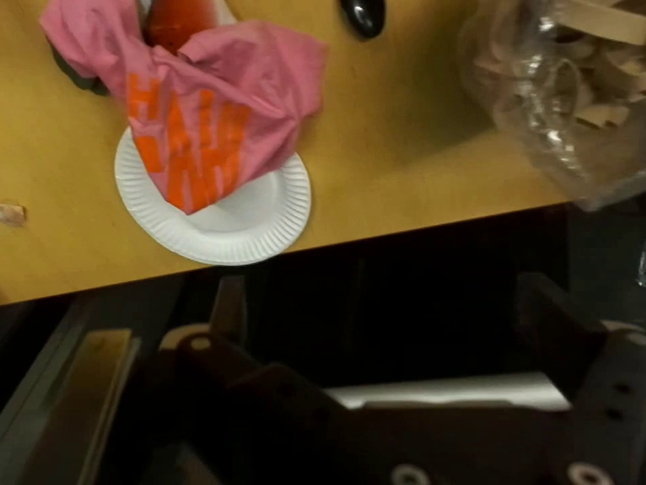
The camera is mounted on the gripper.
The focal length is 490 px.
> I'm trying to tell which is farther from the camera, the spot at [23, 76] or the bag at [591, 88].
the spot at [23, 76]
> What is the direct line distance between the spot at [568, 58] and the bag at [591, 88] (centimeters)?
2.3 centimeters
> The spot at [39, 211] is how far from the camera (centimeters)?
62.2 centimeters
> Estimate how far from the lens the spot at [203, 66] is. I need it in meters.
0.404 meters
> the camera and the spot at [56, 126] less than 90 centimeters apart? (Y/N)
Y
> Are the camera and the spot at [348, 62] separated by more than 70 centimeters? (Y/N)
N
